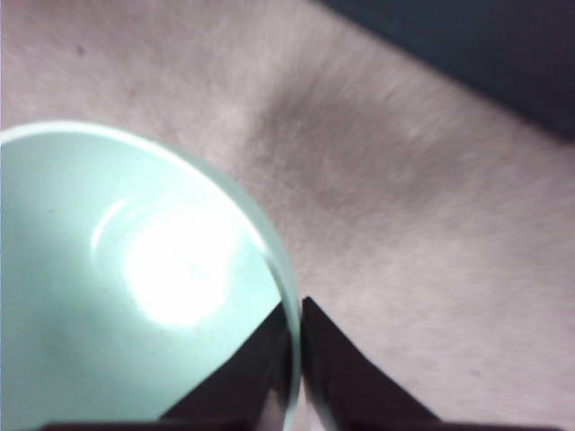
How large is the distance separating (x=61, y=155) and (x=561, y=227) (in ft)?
0.84

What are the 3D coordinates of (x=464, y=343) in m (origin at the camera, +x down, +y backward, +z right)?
(0.081, -0.254, 0.106)

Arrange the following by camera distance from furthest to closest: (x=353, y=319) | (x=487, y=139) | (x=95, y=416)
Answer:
(x=353, y=319) > (x=487, y=139) > (x=95, y=416)

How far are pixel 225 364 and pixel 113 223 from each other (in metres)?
0.09

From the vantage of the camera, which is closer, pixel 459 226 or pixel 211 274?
pixel 211 274

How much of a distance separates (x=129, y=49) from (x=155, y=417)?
21.8cm

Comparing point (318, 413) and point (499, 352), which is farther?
point (499, 352)

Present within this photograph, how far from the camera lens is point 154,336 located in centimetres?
15.9

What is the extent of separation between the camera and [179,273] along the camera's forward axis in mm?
161

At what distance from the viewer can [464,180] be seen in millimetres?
243

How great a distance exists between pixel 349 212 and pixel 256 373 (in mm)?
181

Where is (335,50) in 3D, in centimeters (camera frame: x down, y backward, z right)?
(-9.9, -24.4, 2.5)

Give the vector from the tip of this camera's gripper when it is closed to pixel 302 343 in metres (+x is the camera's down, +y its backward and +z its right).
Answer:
(0.004, 0.019, 0.001)

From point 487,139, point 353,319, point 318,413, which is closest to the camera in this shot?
point 318,413

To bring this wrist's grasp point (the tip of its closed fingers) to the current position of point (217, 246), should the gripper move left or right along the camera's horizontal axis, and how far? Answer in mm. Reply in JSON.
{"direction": "left", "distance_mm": 31}

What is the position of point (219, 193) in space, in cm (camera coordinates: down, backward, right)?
(-0.5, -9.5, -1.8)

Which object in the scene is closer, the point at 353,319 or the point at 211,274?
the point at 211,274

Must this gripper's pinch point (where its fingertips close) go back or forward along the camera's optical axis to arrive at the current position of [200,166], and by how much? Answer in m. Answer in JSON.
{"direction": "back", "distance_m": 0.020}

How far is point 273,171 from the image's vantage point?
25.6 centimetres

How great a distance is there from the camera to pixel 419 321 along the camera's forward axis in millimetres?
256

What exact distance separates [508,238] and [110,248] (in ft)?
0.71

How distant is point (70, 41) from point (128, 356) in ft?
0.70

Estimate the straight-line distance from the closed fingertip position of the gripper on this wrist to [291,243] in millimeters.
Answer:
137

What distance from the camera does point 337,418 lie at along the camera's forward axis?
7.2 centimetres

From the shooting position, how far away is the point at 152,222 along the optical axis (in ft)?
0.52

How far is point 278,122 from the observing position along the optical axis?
0.25 metres

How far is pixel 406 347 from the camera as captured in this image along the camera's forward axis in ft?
0.85
